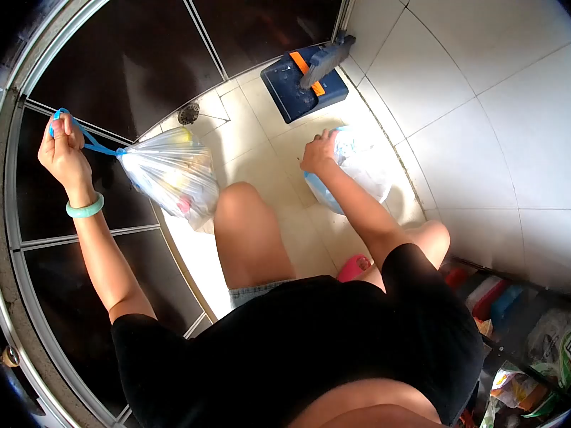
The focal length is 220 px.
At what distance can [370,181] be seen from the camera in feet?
1.93

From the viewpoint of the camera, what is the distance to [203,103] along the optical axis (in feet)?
2.70

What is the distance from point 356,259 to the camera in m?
0.78

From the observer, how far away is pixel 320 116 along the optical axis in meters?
0.80

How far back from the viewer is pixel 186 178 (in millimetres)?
463

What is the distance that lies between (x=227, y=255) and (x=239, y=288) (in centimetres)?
8.5

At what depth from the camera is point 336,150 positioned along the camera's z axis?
655 mm

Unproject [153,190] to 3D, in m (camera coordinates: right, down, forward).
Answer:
(-0.279, -0.048, 0.399)

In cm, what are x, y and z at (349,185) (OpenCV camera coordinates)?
(13.4, -6.0, 44.0)

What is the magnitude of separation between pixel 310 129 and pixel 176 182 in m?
0.56

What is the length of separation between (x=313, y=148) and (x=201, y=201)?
0.32 m

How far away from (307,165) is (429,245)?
14.72 inches

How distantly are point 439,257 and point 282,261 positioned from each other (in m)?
0.41

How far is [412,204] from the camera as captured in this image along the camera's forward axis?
81.2 centimetres

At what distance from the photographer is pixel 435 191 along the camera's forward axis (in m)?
0.68

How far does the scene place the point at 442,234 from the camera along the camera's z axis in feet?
1.48

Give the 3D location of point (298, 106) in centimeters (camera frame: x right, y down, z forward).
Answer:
(4.5, -43.1, 79.7)

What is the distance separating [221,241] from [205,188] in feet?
0.52
